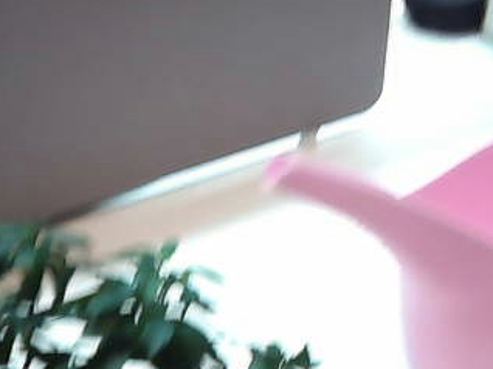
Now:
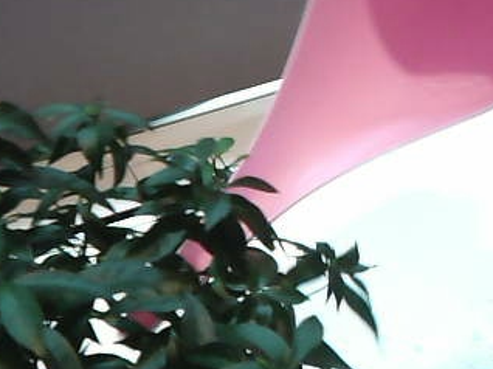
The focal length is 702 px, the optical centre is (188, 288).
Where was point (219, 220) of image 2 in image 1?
[163, 345]
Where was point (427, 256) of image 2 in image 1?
[383, 332]
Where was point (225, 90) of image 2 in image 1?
[176, 167]
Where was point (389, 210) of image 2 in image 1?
[343, 286]
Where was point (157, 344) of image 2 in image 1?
out of view
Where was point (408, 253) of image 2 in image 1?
[364, 330]
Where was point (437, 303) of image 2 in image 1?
out of view
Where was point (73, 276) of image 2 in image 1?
out of view
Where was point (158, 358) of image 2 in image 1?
out of view
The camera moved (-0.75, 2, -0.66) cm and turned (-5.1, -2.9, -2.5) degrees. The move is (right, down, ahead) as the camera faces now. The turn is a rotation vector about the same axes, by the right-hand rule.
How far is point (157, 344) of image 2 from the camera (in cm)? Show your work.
Match in image 1: out of view, so can't triangulate
Depth ≈ 22.3 cm
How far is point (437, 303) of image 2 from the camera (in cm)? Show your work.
Match in image 1: out of view, so can't triangulate
Depth ≈ 58.1 cm
